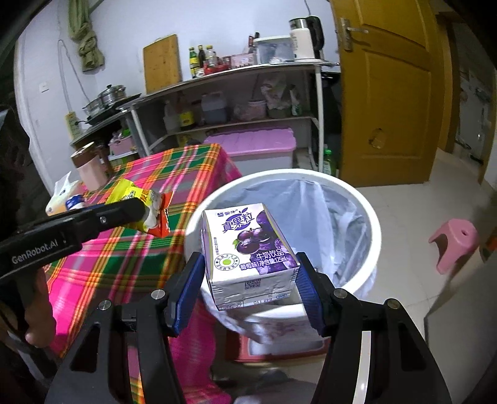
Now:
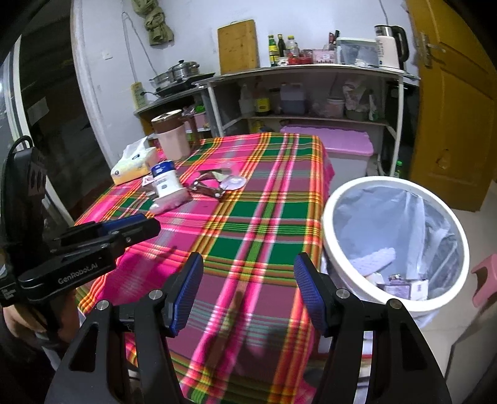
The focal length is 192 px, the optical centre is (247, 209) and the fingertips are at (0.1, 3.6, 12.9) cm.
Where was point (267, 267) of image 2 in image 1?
[137, 278]
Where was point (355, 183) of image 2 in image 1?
[234, 184]
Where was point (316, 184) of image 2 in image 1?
[195, 193]
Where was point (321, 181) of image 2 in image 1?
[202, 189]
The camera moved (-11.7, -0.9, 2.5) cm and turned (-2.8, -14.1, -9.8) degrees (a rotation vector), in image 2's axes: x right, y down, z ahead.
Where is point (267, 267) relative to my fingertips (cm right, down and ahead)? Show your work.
Match in image 1: (137, 278)
Lens distortion: too large to triangulate
Depth by eye ≈ 20.4 cm
Right of the camera ≈ 2.3 cm
Down from the camera ≈ 6.4 cm
From the fingertips = (right, down, depth) - fingertips = (2.3, 6.4, 20.4) - (0.1, 3.6, 12.9) = (2.2, 2.8, 7.5) cm
Would the fingertips close on that exact spot? no
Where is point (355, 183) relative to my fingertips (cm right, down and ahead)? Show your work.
Match in image 1: (234, 184)
Lens distortion: too large to triangulate
Depth by eye ≈ 27.7 cm
Right of the camera ≈ 17.8 cm
Down from the camera ≈ -4.2 cm
From the fingertips = (right, down, depth) - fingertips = (17.8, -4.2, 27.7) - (0.1, 3.6, 12.9) = (17.7, -7.8, 14.8) cm
Would the fingertips close on that exact spot? no
